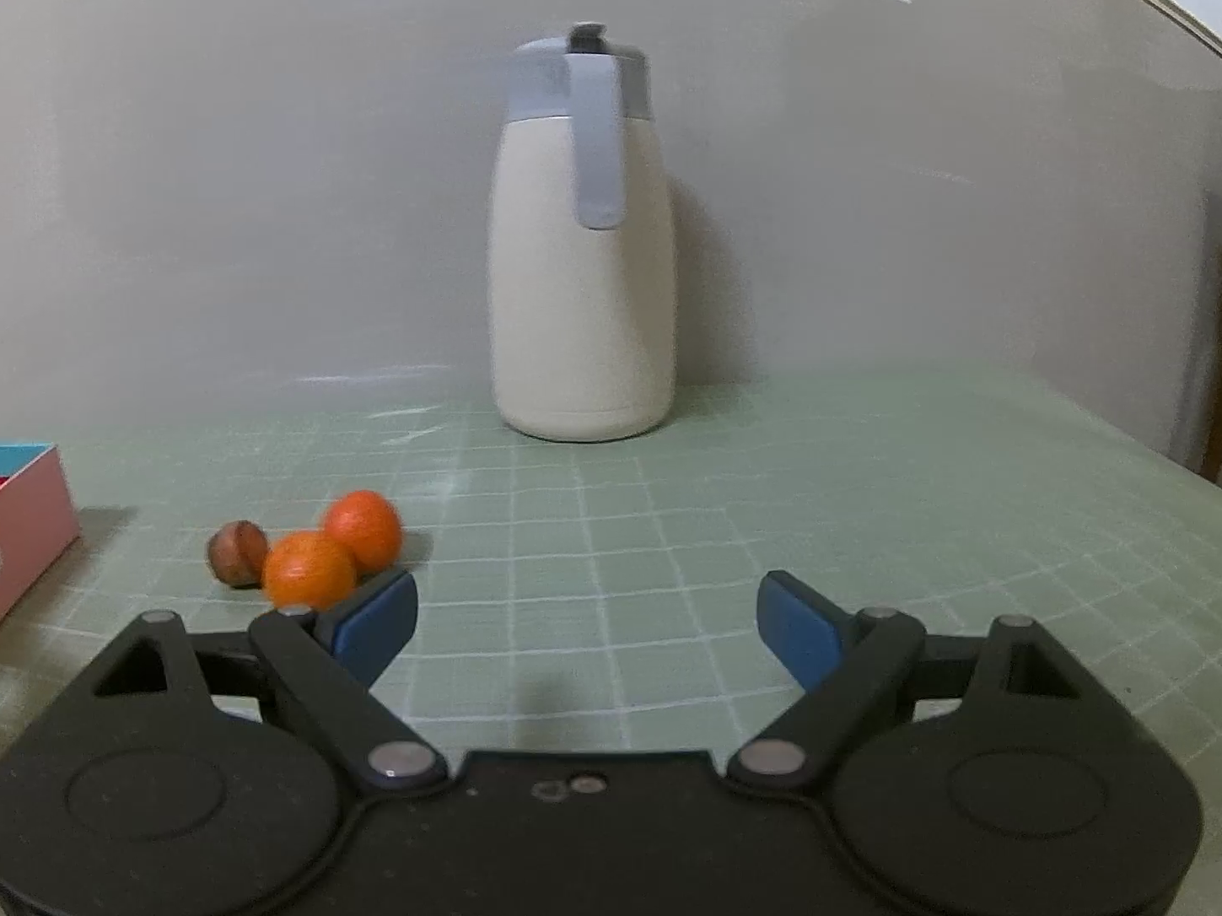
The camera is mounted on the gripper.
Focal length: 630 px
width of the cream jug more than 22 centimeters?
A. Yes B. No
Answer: B
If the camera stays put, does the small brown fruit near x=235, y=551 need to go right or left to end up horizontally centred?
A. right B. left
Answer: A
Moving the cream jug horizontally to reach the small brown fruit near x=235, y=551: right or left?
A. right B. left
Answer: B
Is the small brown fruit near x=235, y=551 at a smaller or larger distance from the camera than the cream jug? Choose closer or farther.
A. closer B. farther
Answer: A
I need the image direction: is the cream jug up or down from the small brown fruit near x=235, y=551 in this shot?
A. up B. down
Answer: A
